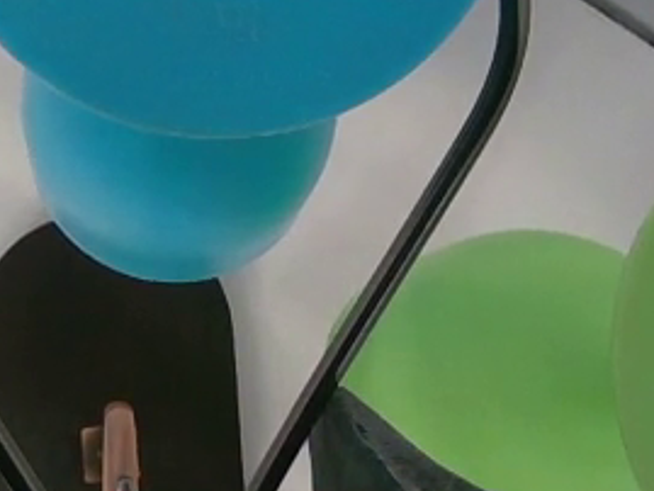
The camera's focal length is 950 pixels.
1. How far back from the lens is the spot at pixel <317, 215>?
Roughly 0.472 m from the viewpoint.
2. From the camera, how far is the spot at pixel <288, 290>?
Maybe 0.464 m.
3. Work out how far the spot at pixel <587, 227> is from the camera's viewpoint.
Around 0.511 m.
